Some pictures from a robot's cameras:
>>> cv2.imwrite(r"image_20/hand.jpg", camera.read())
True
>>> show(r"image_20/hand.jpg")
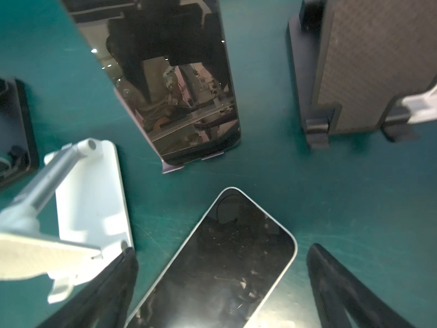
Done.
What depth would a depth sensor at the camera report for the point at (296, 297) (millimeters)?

149 mm

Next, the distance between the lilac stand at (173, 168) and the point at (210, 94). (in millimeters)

77 mm

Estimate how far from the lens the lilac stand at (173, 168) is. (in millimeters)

170 mm

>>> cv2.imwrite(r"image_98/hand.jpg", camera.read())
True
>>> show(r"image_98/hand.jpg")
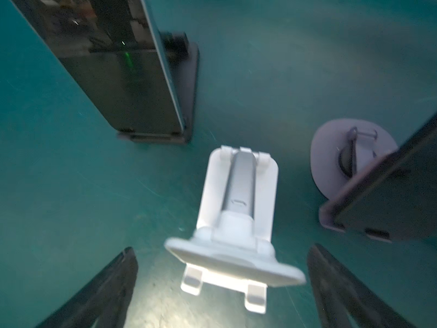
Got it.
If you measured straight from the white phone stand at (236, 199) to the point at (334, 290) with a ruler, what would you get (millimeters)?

60 mm

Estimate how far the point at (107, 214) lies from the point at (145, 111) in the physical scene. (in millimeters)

110 mm

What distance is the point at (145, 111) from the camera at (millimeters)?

150 mm

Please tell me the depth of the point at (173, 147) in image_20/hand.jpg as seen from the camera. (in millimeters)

146 mm

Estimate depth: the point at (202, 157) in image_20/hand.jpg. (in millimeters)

164 mm

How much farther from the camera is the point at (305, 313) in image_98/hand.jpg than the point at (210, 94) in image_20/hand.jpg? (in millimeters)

42 mm

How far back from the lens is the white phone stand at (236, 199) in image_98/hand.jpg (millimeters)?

117 mm

